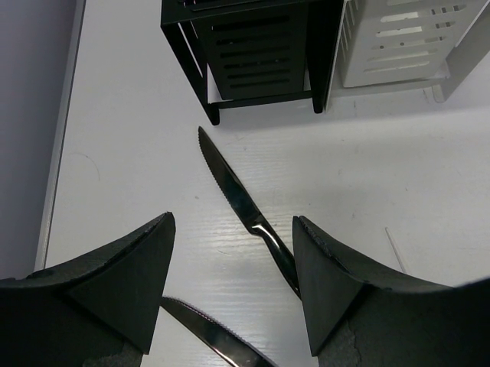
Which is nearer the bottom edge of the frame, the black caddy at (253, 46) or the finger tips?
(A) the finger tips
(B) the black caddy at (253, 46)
(A)
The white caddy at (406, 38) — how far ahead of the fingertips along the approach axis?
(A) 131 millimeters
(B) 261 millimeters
(A)
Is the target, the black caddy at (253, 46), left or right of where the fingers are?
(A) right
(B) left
(A)
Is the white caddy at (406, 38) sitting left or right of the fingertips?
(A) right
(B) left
(A)
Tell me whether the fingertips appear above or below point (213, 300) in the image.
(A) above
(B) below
(A)
